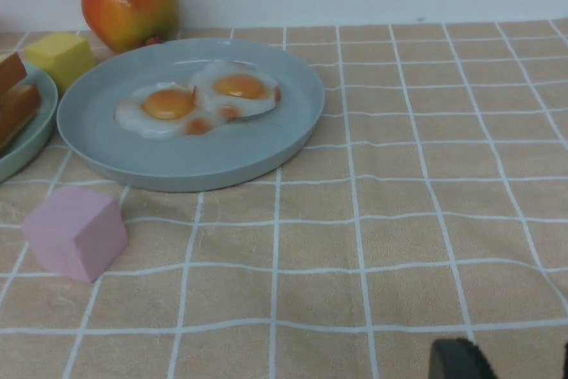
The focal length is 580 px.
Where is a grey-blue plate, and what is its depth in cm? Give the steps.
Location: (216, 159)
Edges: (57, 125), (324, 105)
Size in pixels = √((324 − 57)² + (125 − 105)²) = 268 px
Actual size ≈ 18.6 cm
Distance = focal length × actual size / size in pixels = 580 × 18.6 / 268 = 40.3 cm
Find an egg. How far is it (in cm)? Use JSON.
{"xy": [236, 92], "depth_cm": 43.0}
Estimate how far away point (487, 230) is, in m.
0.33
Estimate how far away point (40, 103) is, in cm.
43.0
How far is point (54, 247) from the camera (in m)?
0.30
